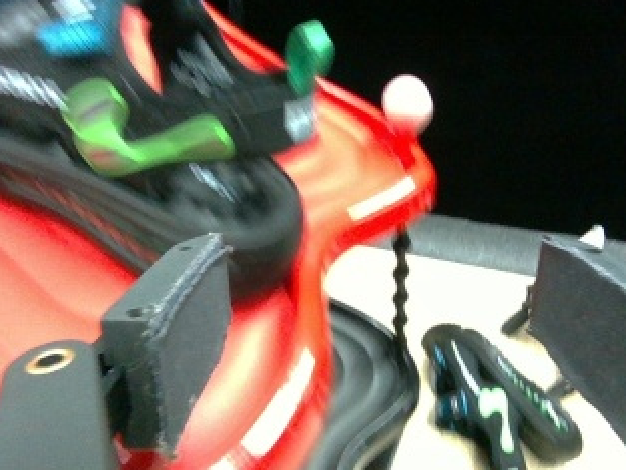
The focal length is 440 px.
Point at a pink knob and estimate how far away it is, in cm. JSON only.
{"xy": [408, 101], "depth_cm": 27.4}
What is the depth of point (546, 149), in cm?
137.8
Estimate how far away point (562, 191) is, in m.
1.44
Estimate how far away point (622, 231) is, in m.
1.46
